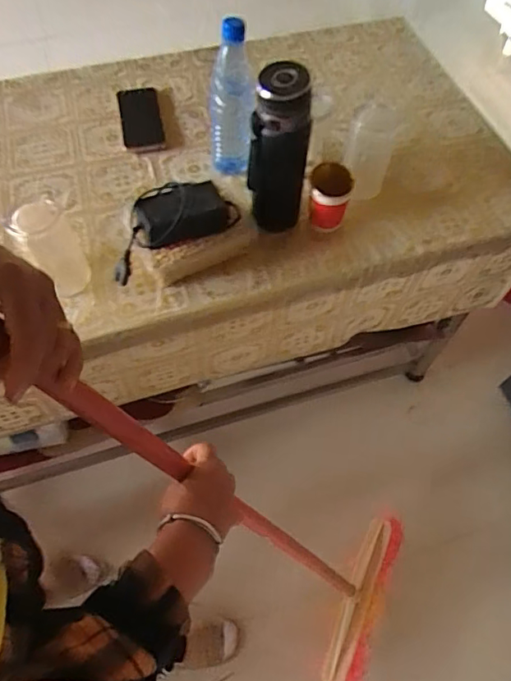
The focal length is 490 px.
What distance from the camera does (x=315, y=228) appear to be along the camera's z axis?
78.0 cm

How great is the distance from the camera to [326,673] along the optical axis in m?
0.905

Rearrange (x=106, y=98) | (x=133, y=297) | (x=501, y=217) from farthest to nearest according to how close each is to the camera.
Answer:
(x=106, y=98)
(x=501, y=217)
(x=133, y=297)

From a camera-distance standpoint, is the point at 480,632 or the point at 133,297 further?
the point at 480,632

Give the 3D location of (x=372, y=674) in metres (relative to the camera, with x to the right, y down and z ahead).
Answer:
(0.258, 0.735, 1.081)

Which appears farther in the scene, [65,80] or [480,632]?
[480,632]

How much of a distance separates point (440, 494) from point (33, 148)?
1.223 meters

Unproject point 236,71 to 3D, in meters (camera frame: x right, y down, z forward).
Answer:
(-0.029, -0.400, 0.730)

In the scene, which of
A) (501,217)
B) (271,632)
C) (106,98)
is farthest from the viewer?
(271,632)

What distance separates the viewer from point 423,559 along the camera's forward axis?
1238mm

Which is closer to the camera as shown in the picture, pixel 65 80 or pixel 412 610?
pixel 65 80

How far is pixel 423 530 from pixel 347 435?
31.2 centimetres

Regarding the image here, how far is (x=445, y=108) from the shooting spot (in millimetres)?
921

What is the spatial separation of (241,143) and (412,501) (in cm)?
101.2

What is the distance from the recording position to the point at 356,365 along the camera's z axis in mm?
1175

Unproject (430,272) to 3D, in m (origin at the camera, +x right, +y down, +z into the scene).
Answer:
(0.288, -0.112, 0.811)

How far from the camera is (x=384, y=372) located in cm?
129.4

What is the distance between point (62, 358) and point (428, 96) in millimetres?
911

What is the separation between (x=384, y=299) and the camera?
0.843 meters

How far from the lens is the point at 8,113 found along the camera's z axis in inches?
36.20

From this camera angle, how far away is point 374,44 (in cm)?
101.3

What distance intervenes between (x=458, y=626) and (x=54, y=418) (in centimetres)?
101.0

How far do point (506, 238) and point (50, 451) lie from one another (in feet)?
2.956
